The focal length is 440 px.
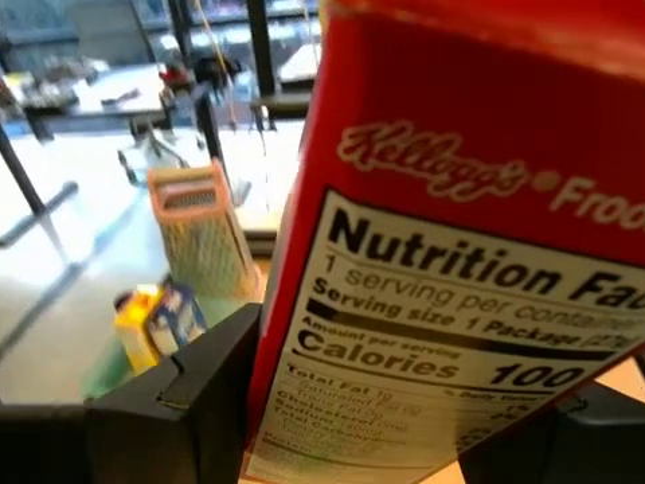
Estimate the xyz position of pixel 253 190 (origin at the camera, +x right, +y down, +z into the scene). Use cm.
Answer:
(-44.0, -32.6, 273.9)

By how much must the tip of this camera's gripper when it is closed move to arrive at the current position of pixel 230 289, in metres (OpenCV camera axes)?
(-0.160, 0.060, 0.612)

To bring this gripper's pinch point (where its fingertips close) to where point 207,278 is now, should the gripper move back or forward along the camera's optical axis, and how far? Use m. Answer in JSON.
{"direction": "forward", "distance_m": 0.597}

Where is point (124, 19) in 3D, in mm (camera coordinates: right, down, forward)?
(-1375, -1541, 2942)

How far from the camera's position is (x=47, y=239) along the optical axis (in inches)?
101.26

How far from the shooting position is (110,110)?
1.958 metres

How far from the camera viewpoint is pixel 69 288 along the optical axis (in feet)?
7.098

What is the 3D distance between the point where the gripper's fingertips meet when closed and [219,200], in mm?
572

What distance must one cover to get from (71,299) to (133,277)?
0.309m

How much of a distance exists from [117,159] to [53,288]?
64.19 inches

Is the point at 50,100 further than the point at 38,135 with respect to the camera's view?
No

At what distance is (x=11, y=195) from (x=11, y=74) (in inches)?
38.57

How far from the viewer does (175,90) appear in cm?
201.5

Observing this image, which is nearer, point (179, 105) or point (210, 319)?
point (210, 319)

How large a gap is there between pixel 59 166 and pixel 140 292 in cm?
349.1

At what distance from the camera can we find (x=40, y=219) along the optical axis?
9.116ft

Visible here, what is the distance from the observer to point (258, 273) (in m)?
0.788

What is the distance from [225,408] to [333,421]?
1.8 cm

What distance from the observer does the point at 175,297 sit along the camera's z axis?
1.877ft

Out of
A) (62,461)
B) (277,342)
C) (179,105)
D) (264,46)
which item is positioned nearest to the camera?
(62,461)

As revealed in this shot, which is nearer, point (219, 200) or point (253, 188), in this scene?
point (219, 200)

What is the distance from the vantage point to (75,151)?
144.69 inches

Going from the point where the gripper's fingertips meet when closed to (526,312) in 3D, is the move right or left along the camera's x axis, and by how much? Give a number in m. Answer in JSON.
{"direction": "right", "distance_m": 0.016}

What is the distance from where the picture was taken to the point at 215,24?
9.542 ft

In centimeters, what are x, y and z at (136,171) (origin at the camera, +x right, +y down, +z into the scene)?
(-141.0, -53.3, 322.5)

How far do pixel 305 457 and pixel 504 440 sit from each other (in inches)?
1.50

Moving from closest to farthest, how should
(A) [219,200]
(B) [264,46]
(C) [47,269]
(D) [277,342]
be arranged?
1. (D) [277,342]
2. (A) [219,200]
3. (B) [264,46]
4. (C) [47,269]
